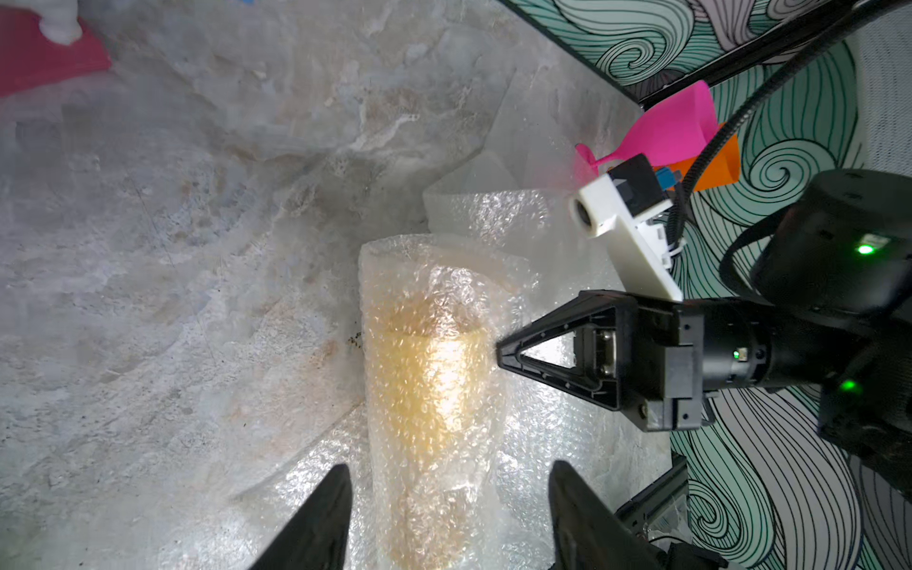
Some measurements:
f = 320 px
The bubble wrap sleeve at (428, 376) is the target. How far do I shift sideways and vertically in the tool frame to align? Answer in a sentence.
The alignment correction needed for the bubble wrap sleeve at (428, 376) in the gripper frame is 1.4 cm to the left and 4.9 cm down.
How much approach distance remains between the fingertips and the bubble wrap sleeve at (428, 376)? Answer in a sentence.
Along the gripper's pointing direction, the bubble wrap sleeve at (428, 376) lies ahead of the fingertips by 9.5 cm.
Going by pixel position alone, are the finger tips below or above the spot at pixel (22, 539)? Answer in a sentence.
In the frame, the finger tips are above the spot at pixel (22, 539).
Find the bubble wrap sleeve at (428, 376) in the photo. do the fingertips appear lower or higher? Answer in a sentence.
The fingertips are lower in the photo.
